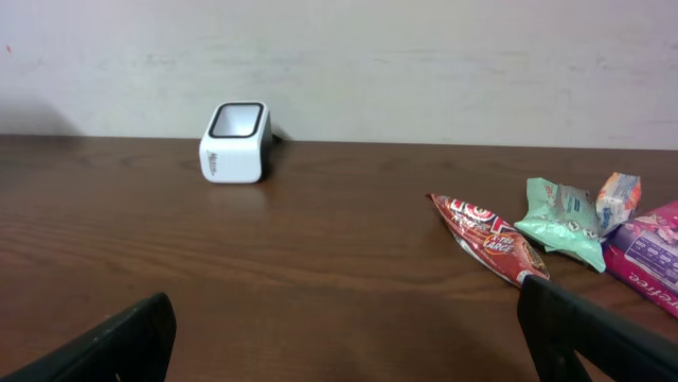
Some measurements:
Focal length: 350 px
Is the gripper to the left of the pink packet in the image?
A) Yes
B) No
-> A)
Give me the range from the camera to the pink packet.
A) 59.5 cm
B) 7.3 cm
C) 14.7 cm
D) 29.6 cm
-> D)
